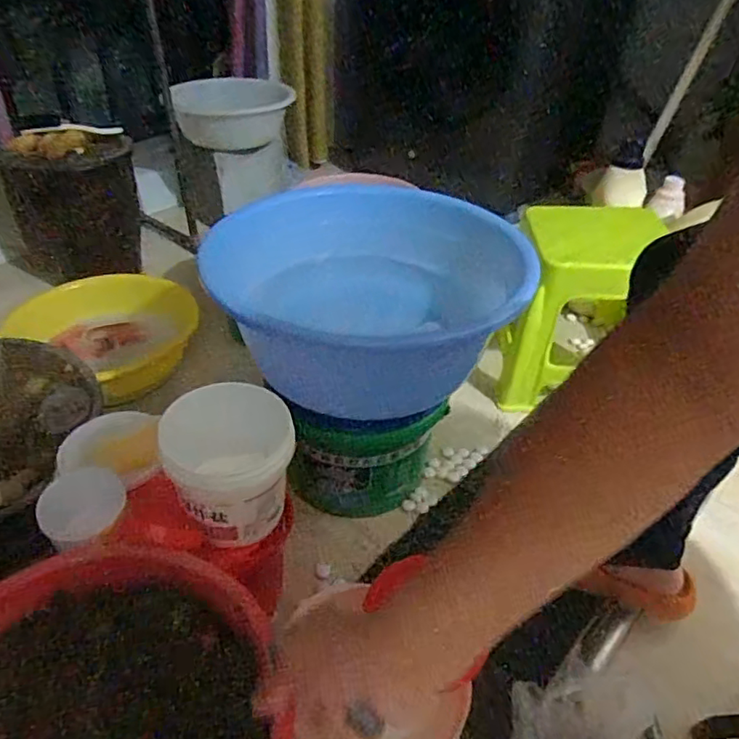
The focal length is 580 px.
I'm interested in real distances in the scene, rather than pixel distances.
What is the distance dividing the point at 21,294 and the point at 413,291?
1116 mm

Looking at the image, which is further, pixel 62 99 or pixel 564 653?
pixel 62 99

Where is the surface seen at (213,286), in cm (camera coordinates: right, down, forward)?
(-23.3, -12.4, 85.5)

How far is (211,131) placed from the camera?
1434 mm

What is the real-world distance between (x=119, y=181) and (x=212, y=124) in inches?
10.48

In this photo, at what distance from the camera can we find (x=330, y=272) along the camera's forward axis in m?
0.905

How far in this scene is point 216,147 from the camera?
149.6cm

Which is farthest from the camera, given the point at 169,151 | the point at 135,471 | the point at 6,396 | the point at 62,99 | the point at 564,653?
the point at 169,151

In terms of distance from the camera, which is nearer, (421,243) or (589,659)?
(589,659)

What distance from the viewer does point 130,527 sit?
1.706 feet

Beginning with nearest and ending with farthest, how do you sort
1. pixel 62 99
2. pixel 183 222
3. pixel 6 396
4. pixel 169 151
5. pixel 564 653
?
pixel 564 653 → pixel 6 396 → pixel 62 99 → pixel 169 151 → pixel 183 222

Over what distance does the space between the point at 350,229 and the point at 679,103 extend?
870mm

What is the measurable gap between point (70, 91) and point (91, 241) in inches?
14.34

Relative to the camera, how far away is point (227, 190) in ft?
5.528

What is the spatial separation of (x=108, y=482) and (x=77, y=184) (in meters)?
1.003

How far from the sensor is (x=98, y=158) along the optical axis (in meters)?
1.277

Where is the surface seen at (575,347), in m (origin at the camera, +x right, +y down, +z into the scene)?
(0.444, -0.047, 1.262)

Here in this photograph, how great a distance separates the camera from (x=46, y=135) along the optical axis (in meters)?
1.187

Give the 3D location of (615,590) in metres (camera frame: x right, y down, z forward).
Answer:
(0.305, 0.274, 0.726)

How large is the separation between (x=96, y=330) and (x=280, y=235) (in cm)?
51.8

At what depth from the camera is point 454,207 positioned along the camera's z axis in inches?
35.03

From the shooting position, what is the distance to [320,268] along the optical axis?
0.901m

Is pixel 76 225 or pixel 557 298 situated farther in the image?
pixel 76 225
